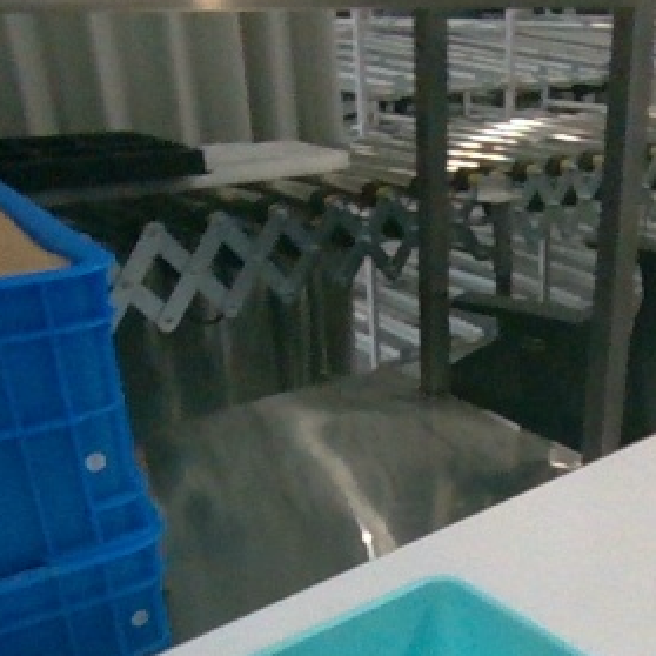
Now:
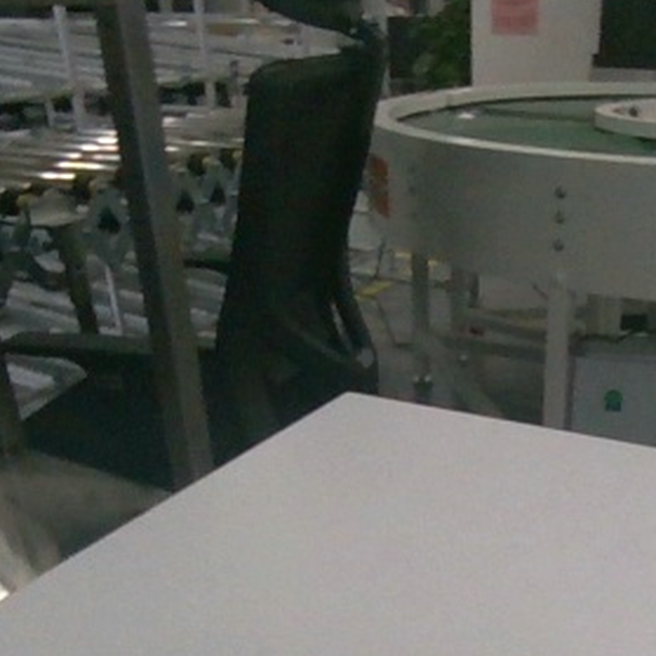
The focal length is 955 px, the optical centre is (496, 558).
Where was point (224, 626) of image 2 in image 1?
out of view
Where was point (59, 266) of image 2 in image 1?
[491, 240]
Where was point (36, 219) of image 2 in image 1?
[482, 196]
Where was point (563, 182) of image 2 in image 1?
out of view
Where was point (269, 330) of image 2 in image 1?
out of view
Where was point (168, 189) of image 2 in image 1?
[639, 174]
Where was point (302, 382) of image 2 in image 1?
out of view
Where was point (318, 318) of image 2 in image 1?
out of view
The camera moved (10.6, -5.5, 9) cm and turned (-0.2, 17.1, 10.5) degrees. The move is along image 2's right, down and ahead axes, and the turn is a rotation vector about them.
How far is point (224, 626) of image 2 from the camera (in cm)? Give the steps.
Same point in image 1: out of view, so can't triangulate
Estimated depth ~ 57.0 cm
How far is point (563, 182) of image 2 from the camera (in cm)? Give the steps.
Same point in image 1: out of view, so can't triangulate
Estimated depth ~ 164.0 cm
